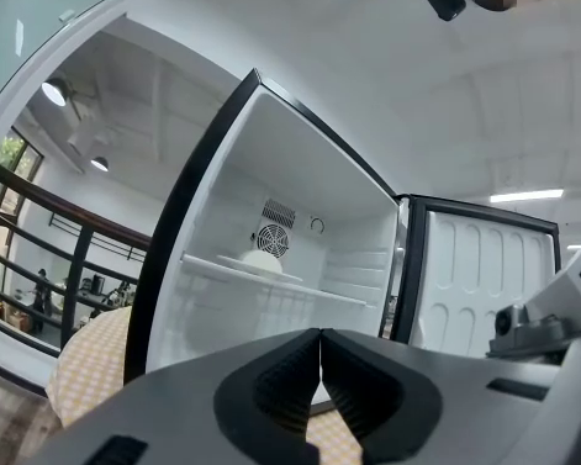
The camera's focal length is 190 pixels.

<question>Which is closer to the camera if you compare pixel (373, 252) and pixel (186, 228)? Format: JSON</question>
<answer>{"result": "pixel (186, 228)"}</answer>
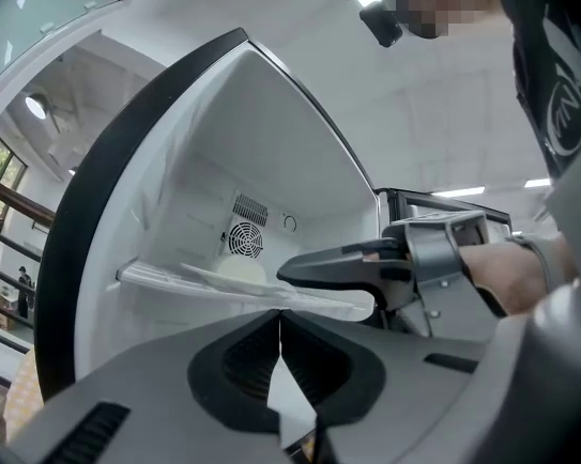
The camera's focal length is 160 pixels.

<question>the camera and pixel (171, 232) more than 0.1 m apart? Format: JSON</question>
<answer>{"result": true}</answer>
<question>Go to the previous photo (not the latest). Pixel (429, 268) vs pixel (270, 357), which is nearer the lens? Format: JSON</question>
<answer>{"result": "pixel (270, 357)"}</answer>
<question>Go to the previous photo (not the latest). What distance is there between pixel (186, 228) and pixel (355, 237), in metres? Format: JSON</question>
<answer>{"result_m": 0.389}</answer>
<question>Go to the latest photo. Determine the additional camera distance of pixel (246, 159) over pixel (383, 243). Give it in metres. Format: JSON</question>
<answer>{"result_m": 0.153}</answer>
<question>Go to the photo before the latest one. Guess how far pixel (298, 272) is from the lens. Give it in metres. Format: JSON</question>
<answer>{"result_m": 0.475}</answer>
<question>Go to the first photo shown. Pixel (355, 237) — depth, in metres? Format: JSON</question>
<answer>{"result_m": 0.453}</answer>
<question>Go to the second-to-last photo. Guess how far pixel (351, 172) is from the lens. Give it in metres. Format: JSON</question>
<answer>{"result_m": 0.334}</answer>
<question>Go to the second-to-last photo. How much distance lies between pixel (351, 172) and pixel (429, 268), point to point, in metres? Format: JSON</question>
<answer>{"result_m": 0.242}</answer>
